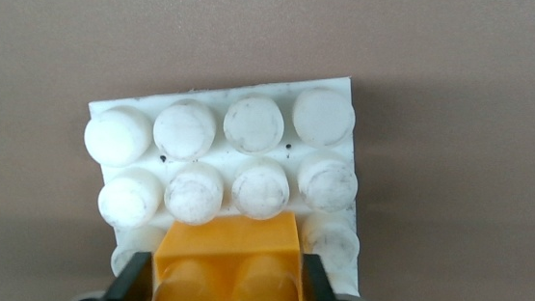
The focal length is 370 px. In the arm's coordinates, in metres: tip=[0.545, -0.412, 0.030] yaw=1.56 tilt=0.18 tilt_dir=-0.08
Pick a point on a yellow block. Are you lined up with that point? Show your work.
Yellow block: pixel (228, 270)
Where the gripper would land: (227, 270)
Error right in the picture ≈ 0.001 m
Error up in the picture ≈ 0.005 m
Picture right, in the arm's axes = (cos(yaw), sin(yaw)) = (cos(1.56), sin(1.56)) = (0.011, 1.000)
Picture up, in the arm's axes = (-sin(yaw), cos(yaw)) = (-1.000, 0.011)
Move = error right × picture right + error up × picture up = 0.001 × (0.011, 1.000) + 0.005 × (-1.000, 0.011) = (-0.005, 0.001) m
New position = tip + move = (0.545, -0.412) + (-0.005, 0.001) = (0.540, -0.411) m
Length of the move = √((-0.005)² + 0.001²) = 0.005 m
Lined up (within 0.02 m)? 0.005 < 0.02, so yes
